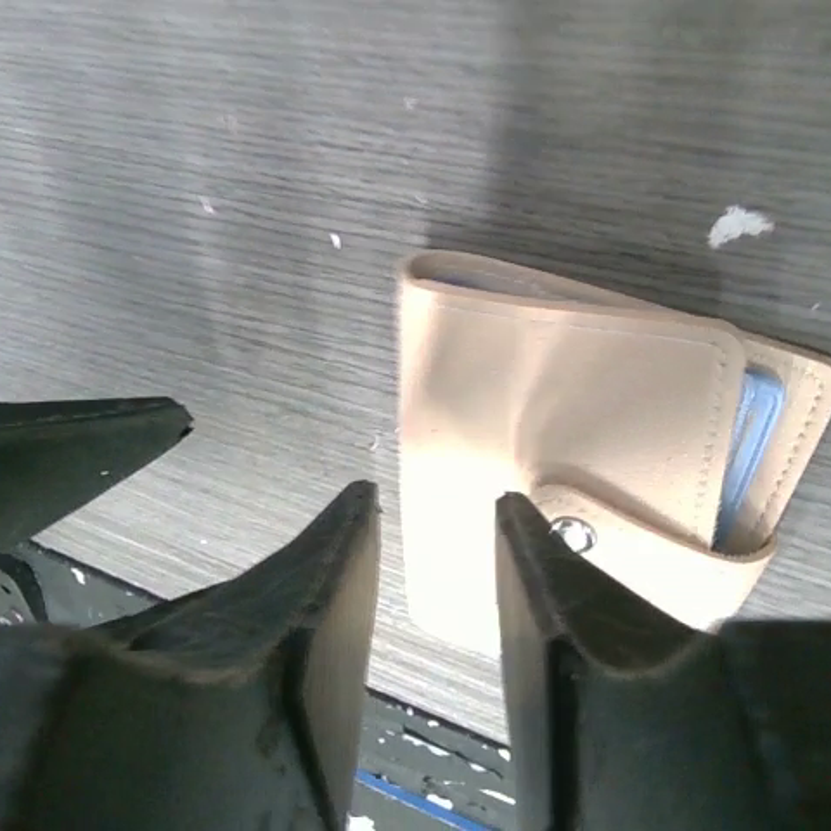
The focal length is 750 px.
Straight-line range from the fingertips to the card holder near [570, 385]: 3.7 cm.
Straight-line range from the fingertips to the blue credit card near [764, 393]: 6.5 cm.
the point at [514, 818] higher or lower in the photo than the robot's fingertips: Lower.
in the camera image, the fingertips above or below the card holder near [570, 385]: Below.
